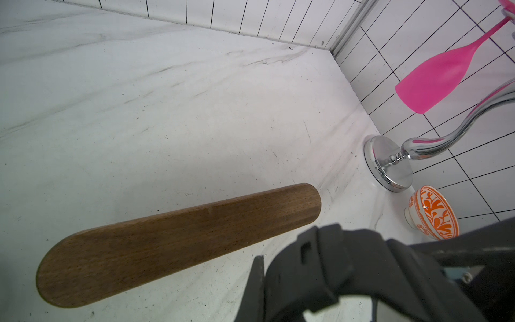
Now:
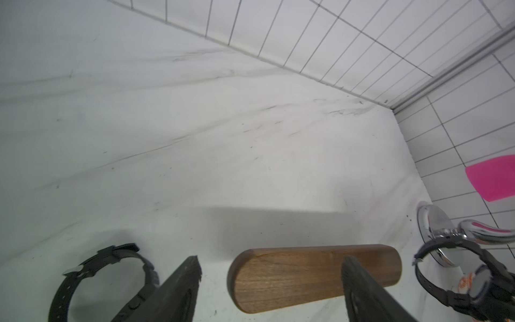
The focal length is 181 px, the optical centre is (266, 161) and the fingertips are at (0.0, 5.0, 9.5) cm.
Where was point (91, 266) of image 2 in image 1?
out of view
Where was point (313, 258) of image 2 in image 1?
[181, 218]
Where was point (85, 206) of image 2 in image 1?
out of view
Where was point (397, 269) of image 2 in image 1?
[313, 204]
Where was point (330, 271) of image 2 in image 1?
[211, 227]
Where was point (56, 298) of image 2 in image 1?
out of view
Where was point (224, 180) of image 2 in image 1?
[96, 163]
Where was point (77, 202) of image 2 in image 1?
out of view
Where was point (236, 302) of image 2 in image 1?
[47, 300]
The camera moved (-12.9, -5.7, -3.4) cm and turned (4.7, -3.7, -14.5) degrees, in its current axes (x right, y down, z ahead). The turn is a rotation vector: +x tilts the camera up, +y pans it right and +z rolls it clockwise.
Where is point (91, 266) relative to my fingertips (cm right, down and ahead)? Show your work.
Match in image 1: out of view, so can't triangulate
Depth by eye: about 16.9 cm
Right of the camera: about -16.4 cm
Down from the camera: about 9.2 cm
From the fingertips = (right, down, depth) - fingertips = (-16.4, 9.2, 16.9) - (0.0, 5.0, 9.5) = (-16.4, 4.2, 7.4) cm
If I closed now, would that point be between the fingertips? no
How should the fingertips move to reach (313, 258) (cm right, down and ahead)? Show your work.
Match in image 1: (181, 218)
Lens distortion: small
Without the rotation = (181, 218) rotated by (-4.7, 3.7, 14.5) degrees = (180, 211)
Disparity in x = 180 - 313 = -133 px
Pixels from centre = 180 - 266 = -86 px
Depth = (focal length * move right - pixels from centre * move ahead) / disparity = (181 * (-12.9) - (-86) * (-3.4)) / (-133) = (-2334.9 - 292.4) / (-133) = -2627.3 / (-133) = 19.8 cm
Right of the camera: about 5.1 cm
Down from the camera: about 9.8 cm
From the fingertips = (right, down, depth) - fingertips = (5.1, 9.8, 19.8) - (0.0, 5.0, 9.5) = (5.1, 4.8, 10.3) cm
If I closed now, would that point be between the fingertips? no
